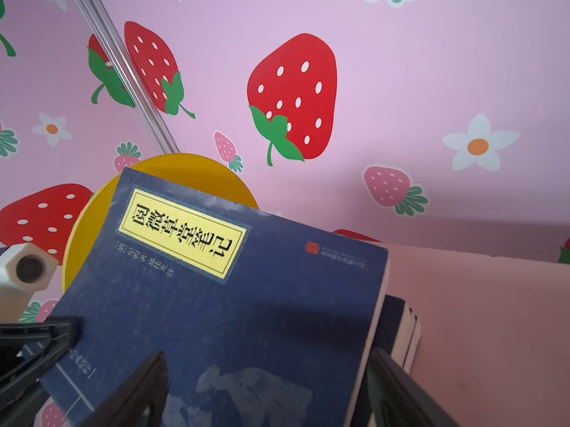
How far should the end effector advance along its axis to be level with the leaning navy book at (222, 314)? approximately 3.6 centimeters
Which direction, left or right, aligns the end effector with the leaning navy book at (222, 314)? left
